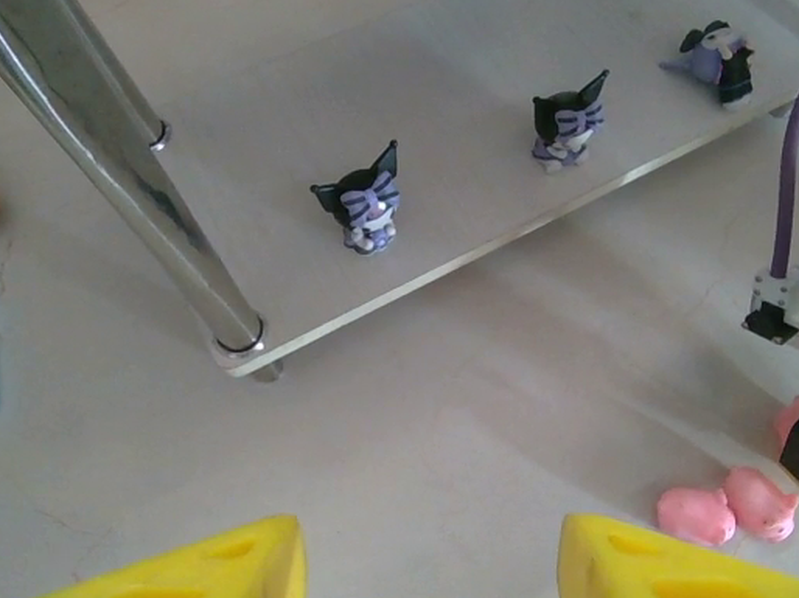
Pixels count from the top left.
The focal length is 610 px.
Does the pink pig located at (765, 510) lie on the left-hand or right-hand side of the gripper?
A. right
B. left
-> A
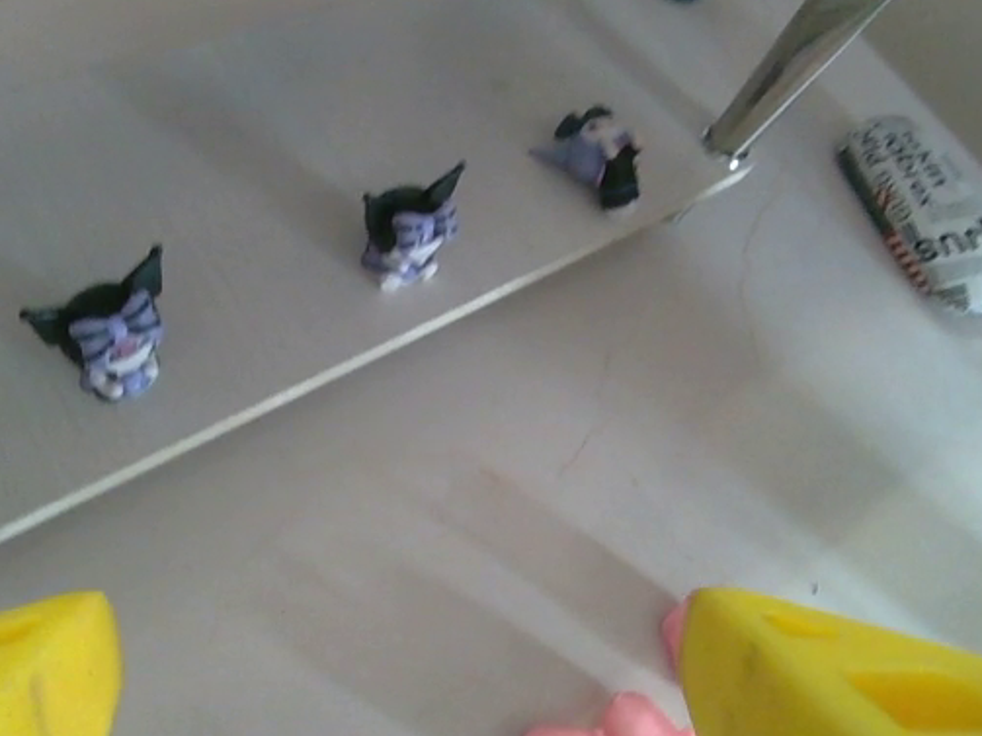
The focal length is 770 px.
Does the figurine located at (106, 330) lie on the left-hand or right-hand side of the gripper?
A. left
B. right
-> A
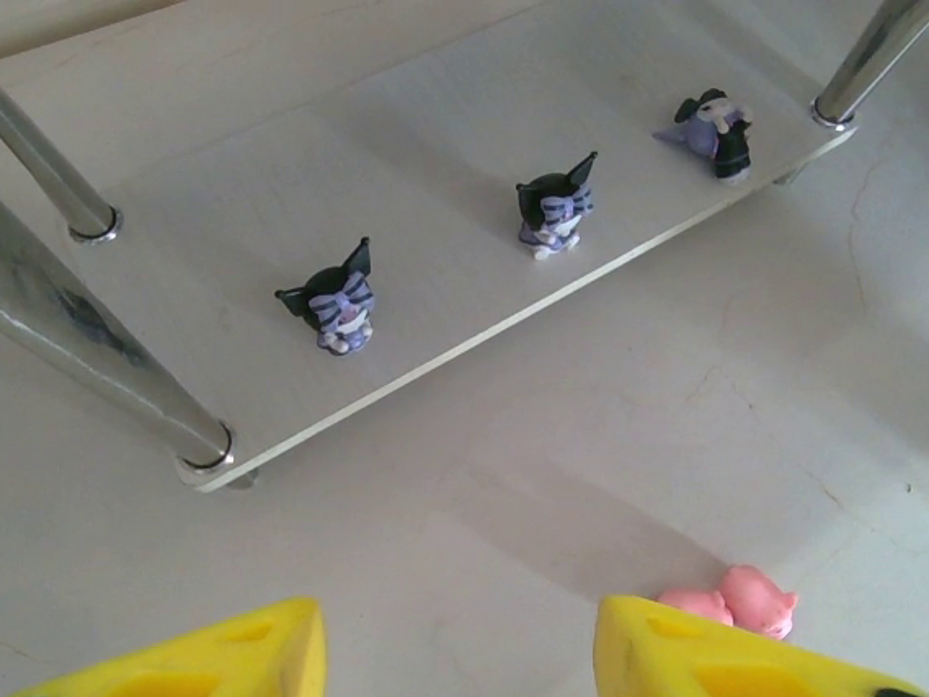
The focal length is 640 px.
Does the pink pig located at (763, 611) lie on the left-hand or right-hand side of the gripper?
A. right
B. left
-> A
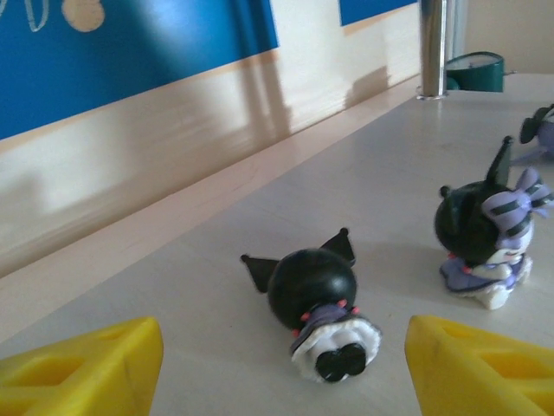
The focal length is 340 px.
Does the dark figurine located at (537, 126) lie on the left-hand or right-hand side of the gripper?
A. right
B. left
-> A
